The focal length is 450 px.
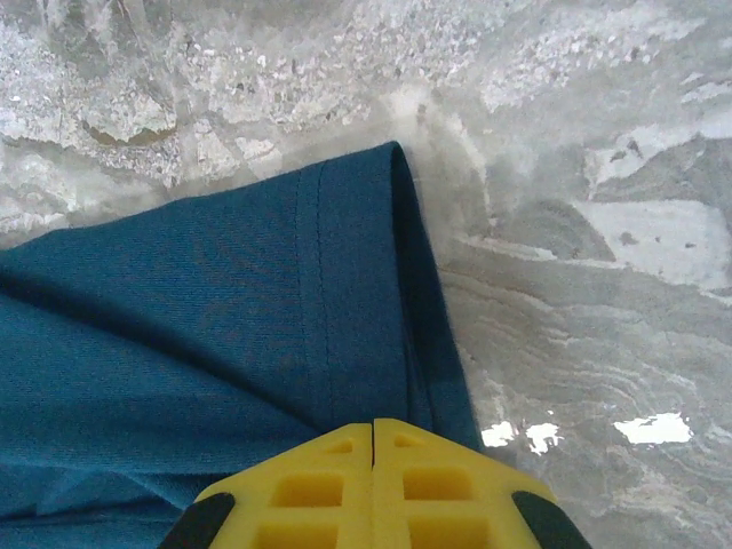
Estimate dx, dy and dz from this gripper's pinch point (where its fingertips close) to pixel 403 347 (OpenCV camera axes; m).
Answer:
(0.008, -0.018, 0.017)

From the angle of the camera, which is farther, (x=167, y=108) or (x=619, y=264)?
(x=167, y=108)

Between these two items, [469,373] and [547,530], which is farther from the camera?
[469,373]

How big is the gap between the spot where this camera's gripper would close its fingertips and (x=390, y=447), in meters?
0.016

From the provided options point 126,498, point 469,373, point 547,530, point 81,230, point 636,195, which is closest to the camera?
point 547,530

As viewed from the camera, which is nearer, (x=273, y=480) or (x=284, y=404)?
(x=273, y=480)

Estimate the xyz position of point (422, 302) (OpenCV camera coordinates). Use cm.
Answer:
(1.5, 0.7, 12.2)

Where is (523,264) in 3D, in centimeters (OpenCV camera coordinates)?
(4.1, -0.3, 11.6)

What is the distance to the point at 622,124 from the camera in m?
0.104

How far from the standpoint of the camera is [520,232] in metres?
0.115

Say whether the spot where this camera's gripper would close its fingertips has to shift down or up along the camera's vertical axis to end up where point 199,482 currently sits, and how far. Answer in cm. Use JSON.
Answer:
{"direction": "down", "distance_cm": 2.6}

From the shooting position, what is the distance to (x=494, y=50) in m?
0.110

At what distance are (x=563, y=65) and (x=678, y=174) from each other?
0.037 metres

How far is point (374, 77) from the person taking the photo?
0.120 metres

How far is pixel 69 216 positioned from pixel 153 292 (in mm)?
62

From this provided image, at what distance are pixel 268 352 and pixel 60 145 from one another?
11.4 cm

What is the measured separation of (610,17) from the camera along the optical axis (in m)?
0.101

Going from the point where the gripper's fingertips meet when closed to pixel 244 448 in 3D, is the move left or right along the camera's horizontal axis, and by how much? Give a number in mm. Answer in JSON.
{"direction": "left", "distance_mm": 35}

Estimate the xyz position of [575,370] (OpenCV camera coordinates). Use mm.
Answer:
(55, 25, 117)

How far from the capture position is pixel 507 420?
0.125m

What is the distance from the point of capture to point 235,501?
0.062 meters

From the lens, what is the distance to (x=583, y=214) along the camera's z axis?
11.0cm

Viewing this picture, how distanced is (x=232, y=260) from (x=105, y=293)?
47mm

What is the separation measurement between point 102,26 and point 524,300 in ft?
0.520

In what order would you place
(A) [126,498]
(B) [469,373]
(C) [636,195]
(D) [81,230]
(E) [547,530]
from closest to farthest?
(E) [547,530], (C) [636,195], (B) [469,373], (D) [81,230], (A) [126,498]

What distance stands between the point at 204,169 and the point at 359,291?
0.227 ft

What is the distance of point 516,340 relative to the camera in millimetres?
120
